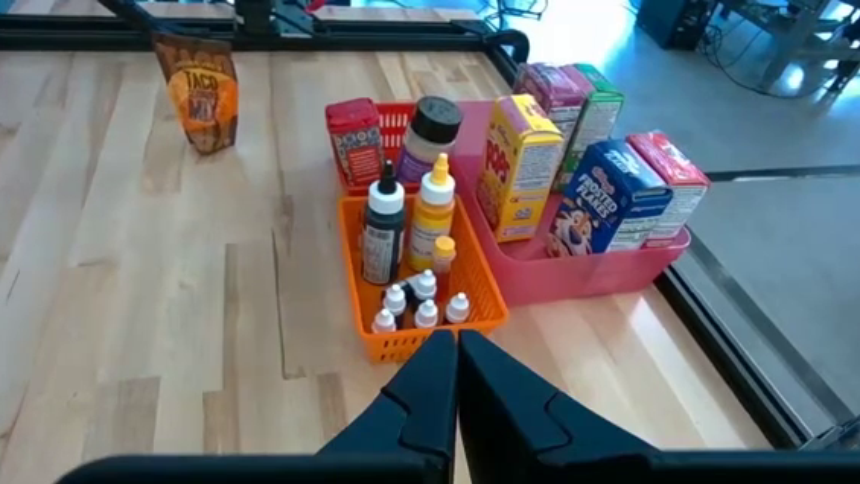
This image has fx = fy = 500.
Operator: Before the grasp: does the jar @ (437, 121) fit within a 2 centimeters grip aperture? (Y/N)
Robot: N
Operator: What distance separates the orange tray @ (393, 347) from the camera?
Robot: The depth is 37.2 centimeters.
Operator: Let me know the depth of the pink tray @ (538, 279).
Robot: 42.2 centimeters from the camera.
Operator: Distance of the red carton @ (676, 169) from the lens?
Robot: That's 40.2 centimeters.
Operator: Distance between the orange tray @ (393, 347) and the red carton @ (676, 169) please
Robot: approx 27.1 centimeters
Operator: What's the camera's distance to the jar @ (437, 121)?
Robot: Depth: 43.4 centimeters.
